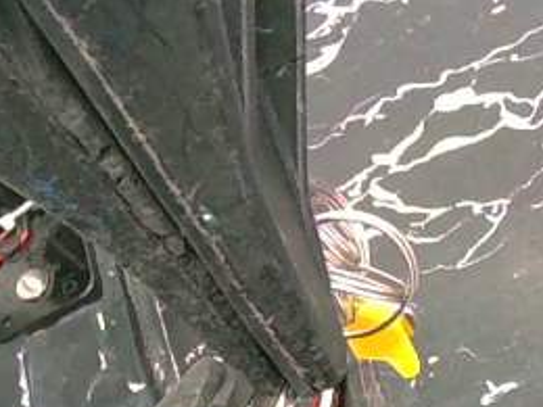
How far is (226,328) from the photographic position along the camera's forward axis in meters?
0.105

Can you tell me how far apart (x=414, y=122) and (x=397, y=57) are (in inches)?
1.91

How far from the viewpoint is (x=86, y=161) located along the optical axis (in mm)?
86

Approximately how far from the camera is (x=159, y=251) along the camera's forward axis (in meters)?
0.095

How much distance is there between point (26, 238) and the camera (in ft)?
1.573

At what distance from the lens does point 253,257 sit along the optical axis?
97 mm

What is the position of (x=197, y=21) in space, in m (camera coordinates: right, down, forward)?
(-0.007, -0.017, 0.078)

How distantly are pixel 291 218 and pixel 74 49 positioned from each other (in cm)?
4.0

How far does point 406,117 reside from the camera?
16.94 inches

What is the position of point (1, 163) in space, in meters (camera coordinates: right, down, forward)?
(-0.027, -0.004, 0.085)

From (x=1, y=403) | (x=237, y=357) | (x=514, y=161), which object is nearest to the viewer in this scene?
(x=237, y=357)

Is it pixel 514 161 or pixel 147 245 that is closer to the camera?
pixel 147 245

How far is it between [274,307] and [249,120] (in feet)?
0.081

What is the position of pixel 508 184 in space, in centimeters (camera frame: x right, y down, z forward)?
(11.2, -0.9, 38.4)

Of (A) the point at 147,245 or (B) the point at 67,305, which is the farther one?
(B) the point at 67,305

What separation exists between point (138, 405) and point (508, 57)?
258 millimetres

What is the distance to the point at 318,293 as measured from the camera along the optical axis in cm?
11.1

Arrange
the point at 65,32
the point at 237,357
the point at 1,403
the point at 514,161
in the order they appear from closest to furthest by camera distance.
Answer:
the point at 65,32 < the point at 237,357 < the point at 514,161 < the point at 1,403

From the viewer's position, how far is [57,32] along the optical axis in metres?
0.077

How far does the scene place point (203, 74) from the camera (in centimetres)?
8.1

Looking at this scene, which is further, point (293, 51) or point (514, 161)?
point (514, 161)
